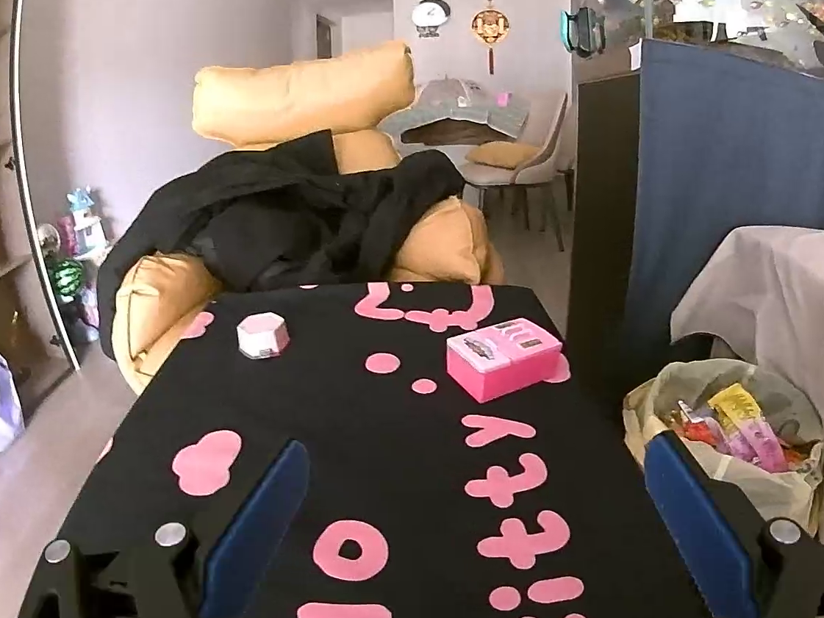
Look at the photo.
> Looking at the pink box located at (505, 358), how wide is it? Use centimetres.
Somewhere near 7.7cm.
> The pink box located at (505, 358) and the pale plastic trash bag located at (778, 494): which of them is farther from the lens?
It's the pink box.
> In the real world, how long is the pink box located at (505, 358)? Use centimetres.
Estimated 12.8cm.
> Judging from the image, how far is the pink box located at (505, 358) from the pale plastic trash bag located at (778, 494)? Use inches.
Straight line: 12.1in.
